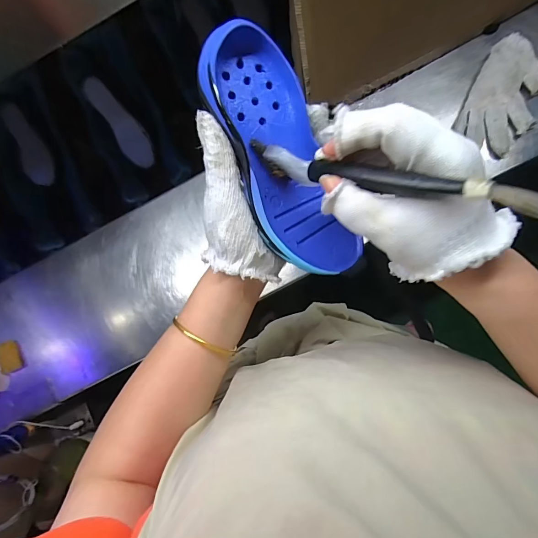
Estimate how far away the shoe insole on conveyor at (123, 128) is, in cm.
66.8
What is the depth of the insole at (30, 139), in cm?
68.8
